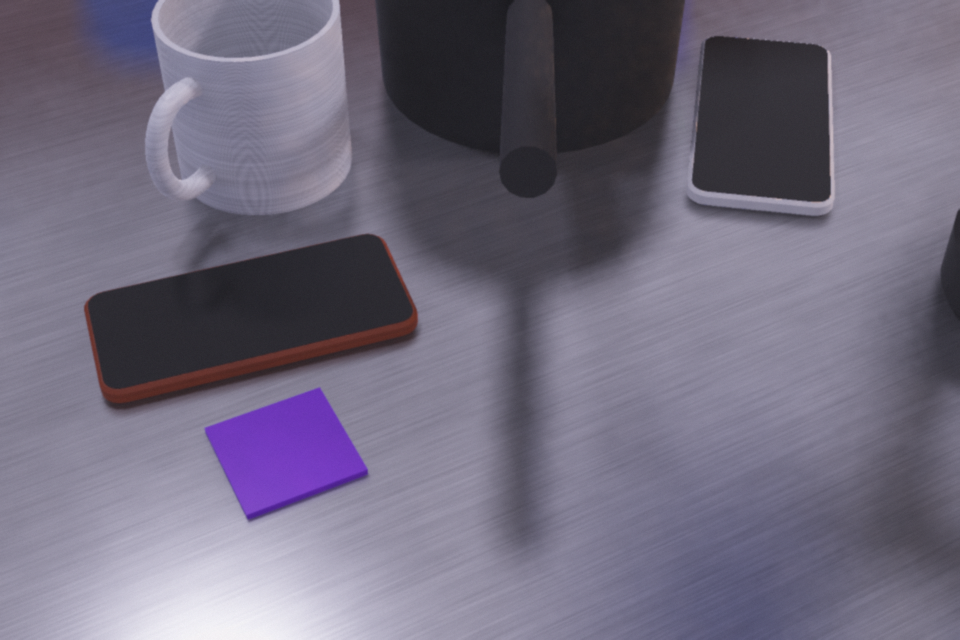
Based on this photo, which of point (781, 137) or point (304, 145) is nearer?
point (304, 145)

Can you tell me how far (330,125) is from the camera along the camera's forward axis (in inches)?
26.49

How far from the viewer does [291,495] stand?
549 millimetres

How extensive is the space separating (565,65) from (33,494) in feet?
1.059

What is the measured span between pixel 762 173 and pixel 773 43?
0.124m

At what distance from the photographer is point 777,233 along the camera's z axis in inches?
26.43

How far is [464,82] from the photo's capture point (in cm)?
69.6

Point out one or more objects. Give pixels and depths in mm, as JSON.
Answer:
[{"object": "tile", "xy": [285, 452], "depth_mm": 565}, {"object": "mug", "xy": [250, 106], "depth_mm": 640}]

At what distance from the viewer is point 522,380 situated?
599 mm

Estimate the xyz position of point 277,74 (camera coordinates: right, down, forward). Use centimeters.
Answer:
(-9.3, -11.3, 63.2)

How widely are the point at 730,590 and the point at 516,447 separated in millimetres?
107

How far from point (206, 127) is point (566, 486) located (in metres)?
0.248

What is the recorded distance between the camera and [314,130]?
664 mm

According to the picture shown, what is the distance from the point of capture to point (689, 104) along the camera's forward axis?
0.752 metres

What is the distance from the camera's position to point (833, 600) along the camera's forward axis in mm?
515

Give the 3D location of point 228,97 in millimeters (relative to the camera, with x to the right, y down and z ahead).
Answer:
(-116, -103, 636)

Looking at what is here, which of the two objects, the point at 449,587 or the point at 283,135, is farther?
the point at 283,135

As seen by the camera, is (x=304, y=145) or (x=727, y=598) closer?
(x=727, y=598)
